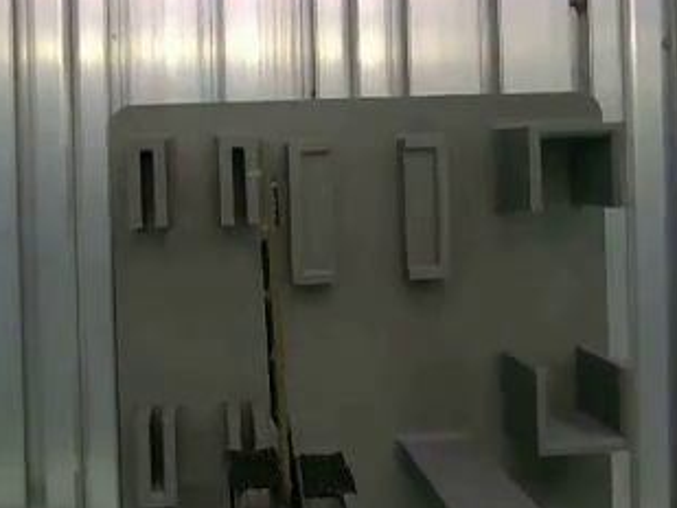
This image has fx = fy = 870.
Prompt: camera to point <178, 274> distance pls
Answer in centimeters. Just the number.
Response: 35.7

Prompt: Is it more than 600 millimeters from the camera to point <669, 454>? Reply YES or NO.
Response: NO.

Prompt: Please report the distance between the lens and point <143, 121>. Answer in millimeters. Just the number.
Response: 349

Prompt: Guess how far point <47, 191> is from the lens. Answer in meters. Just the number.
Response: 0.354

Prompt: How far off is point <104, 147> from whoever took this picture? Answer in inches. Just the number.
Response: 14.0

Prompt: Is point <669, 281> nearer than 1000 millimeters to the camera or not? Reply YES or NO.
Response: YES.

